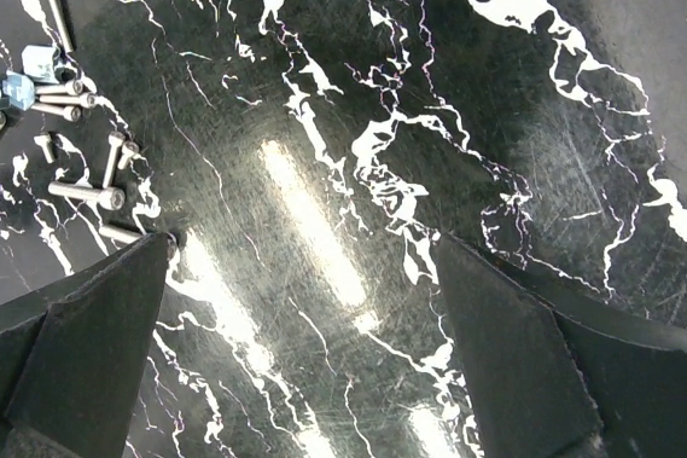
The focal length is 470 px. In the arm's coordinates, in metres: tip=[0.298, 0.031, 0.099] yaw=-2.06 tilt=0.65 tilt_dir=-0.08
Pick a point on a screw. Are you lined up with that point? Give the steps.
Screw: pixel (111, 197)
Going straight down, the gripper lands at: (355, 174)
Error right in the image ≈ -0.135 m
Error up in the image ≈ -0.020 m
Image right, in the arm's axes = (cos(yaw), sin(yaw)) = (cos(-2.06), sin(-2.06)) = (-0.470, -0.883)
Image up, in the arm's axes = (-sin(yaw), cos(yaw)) = (0.883, -0.470)
Move = error right × image right + error up × image up = -0.135 × (-0.470, -0.883) + (-0.020) × (0.883, -0.470) = (0.046, 0.129) m
Goal = tip + move = (0.298, 0.031) + (0.046, 0.129) = (0.344, 0.160) m
Distance to move = √(0.046² + 0.129²) = 0.137 m
Lined up (within 0.02 m)? 0.137 ≥ 0.02, so no
